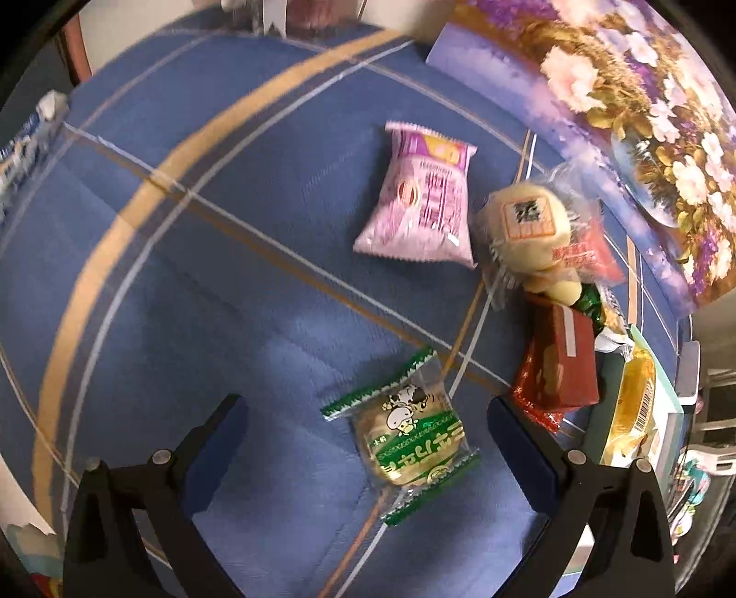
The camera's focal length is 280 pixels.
Of the red packet at (527, 395) and pixel (383, 478), which has the smaller depth?

Pixel (383, 478).

Where along the depth axis is pixel (387, 501), counting from the camera?

About 0.13 m.

Please tell me the depth of pixel (204, 136) as seen from the camera.

About 0.15 m.

From the camera, how far is the pink packet at (421, 196)?

About 0.14 m.

How far apart are the red packet at (527, 395) and the pink packet at (421, 196) in real space, point to point?

About 0.13 m.

What distance is pixel (262, 121) from the camera at?

About 0.16 m.

Of pixel (572, 406) and pixel (479, 193), which is a longer way from the camera?

Pixel (479, 193).

Pixel (483, 294) and pixel (387, 501): distance?

About 0.14 m.

